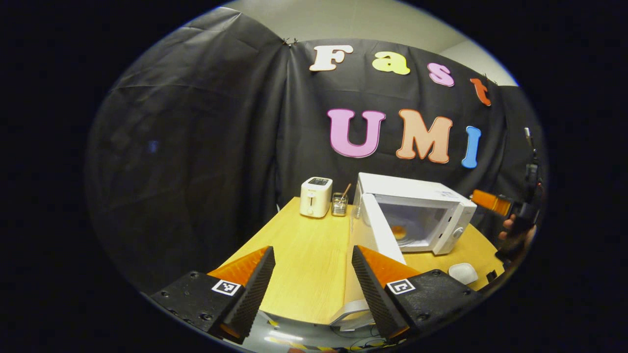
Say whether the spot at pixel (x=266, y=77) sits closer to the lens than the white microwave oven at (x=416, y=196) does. No.
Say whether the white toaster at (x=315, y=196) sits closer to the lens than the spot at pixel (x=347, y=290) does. No.
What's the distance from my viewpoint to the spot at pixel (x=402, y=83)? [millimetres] 631 millimetres.
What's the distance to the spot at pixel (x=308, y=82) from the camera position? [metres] 0.780 metres.
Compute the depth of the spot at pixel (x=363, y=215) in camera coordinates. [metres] 0.306 metres.
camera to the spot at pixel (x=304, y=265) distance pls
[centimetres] 38.6 centimetres.
